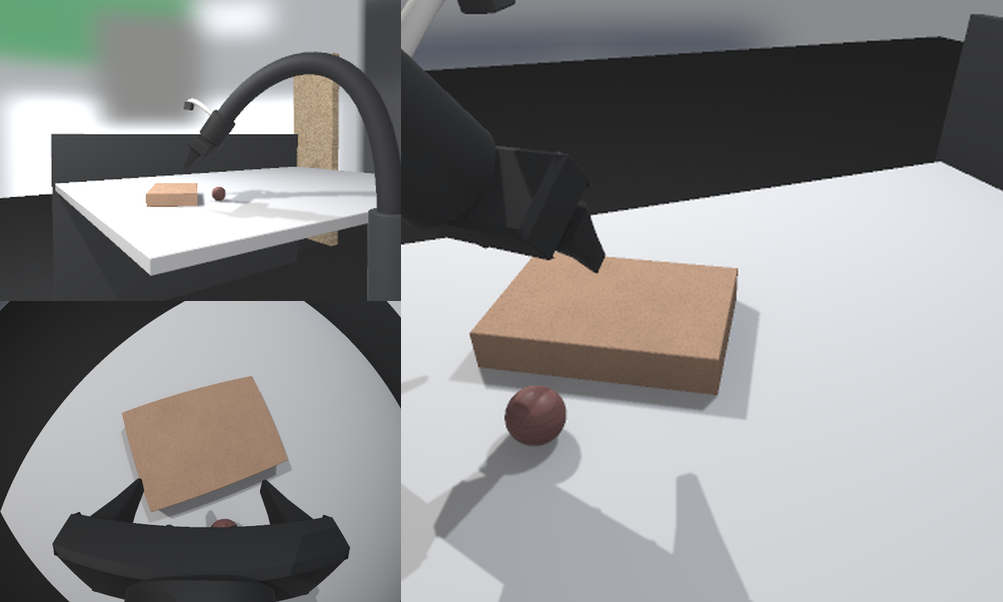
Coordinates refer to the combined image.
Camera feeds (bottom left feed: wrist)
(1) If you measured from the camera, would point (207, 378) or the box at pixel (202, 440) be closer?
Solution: The box at pixel (202, 440).
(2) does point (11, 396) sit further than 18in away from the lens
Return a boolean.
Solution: True
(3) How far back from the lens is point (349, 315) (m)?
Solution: 0.310m.
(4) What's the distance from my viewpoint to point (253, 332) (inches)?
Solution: 12.9in.
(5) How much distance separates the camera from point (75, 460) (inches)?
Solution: 10.0in.
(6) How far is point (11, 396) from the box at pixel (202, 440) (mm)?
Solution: 1753mm.
